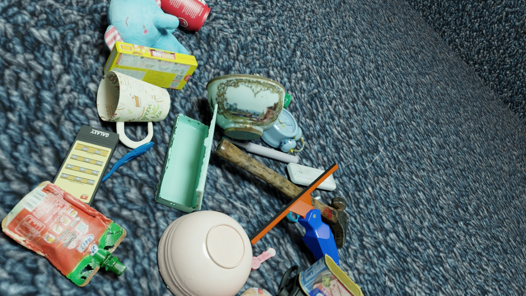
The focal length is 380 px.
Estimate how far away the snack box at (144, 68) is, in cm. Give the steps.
Opposite edges: (108, 58), (191, 74)
True span parallel to the image plane ≈ 15.6 cm
Apparent span = √((191 − 108)² + (74 − 58)²) = 85 px
Distance = focal length × true span ÷ apparent span = 380 × 15.6 ÷ 85 = 69.7 cm
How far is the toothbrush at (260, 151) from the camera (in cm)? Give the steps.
Opposite edges: (222, 138), (298, 160)
True span parallel to the image plane ≈ 16.5 cm
Apparent span = √((298 − 222)² + (160 − 138)²) = 79 px
Distance = focal length × true span ÷ apparent span = 380 × 16.5 ÷ 79 = 79.4 cm
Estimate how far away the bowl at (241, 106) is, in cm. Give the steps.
Opposite edges: (208, 103), (284, 103)
True span parallel to the image plane ≈ 14.9 cm
Apparent span = 284 − 208 = 76 px
Distance = focal length × true span ÷ apparent span = 380 × 14.9 ÷ 76 = 74.5 cm
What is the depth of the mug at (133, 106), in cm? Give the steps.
Opposite edges: (97, 89), (167, 114)
True span parallel to the image plane ≈ 12.4 cm
Apparent span = √((167 − 97)² + (114 − 89)²) = 74 px
Distance = focal length × true span ÷ apparent span = 380 × 12.4 ÷ 74 = 63.7 cm
